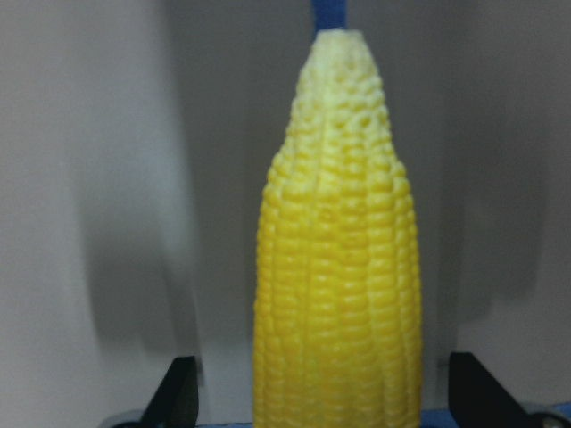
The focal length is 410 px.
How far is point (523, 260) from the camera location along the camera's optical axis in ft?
0.511

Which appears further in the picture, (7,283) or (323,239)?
(7,283)

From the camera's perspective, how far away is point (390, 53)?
5.22 inches

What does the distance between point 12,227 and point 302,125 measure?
10.9 centimetres

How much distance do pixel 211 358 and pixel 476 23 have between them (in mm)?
150

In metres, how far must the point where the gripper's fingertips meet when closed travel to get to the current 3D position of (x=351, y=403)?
0.048

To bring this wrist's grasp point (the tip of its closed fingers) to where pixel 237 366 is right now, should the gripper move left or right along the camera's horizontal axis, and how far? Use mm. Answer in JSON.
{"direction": "left", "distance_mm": 32}

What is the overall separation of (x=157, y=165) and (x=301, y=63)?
0.058 metres

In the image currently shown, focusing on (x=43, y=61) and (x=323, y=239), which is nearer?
(x=323, y=239)

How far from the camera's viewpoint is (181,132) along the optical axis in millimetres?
136

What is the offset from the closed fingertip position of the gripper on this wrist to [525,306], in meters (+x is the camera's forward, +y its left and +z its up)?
(0.001, -0.080, 0.022)

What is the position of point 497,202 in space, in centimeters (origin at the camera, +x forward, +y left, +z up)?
(14.9, -7.5, 0.5)

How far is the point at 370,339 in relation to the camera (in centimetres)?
11.1

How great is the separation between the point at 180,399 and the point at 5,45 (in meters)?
0.121

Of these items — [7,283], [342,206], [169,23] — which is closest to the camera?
[342,206]

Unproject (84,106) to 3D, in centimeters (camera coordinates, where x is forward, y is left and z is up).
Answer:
(13.3, 6.5, 3.5)

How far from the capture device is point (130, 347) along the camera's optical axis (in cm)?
15.8

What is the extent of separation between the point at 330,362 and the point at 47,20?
5.16 inches

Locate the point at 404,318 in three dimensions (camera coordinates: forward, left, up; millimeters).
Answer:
(114, -32, -28)

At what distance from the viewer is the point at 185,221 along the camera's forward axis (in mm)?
145

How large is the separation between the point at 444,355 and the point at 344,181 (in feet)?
0.328

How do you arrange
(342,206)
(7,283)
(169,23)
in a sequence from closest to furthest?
(342,206) → (169,23) → (7,283)

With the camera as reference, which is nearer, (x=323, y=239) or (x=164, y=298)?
(x=323, y=239)

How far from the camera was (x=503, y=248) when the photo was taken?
0.154 meters

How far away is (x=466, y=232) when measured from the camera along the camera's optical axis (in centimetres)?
15.1

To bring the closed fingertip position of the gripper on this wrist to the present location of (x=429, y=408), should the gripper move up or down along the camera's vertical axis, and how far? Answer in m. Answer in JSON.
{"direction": "down", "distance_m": 0.023}

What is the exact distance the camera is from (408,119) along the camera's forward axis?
13.9cm
